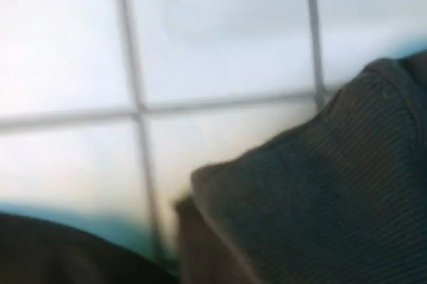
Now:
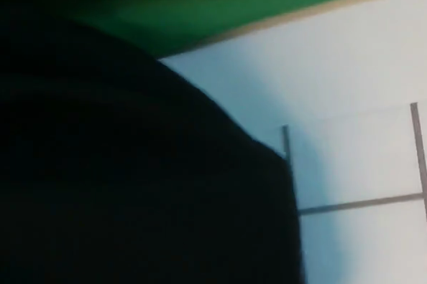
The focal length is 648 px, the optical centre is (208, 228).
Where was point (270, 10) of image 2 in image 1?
out of view
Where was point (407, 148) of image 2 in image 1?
out of view
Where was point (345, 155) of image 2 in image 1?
out of view
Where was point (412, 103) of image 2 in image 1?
out of view
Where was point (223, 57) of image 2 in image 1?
out of view
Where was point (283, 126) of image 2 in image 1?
out of view
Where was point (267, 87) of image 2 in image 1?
out of view
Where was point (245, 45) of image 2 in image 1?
out of view
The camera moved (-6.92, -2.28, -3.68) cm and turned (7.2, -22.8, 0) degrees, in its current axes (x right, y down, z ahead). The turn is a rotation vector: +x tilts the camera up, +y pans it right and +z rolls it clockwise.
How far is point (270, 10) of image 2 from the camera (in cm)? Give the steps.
Match in image 1: out of view, so can't triangulate
Estimated depth: about 23.6 cm
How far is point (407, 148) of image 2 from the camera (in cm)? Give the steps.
Match in image 1: out of view, so can't triangulate
Estimated depth: about 21.9 cm
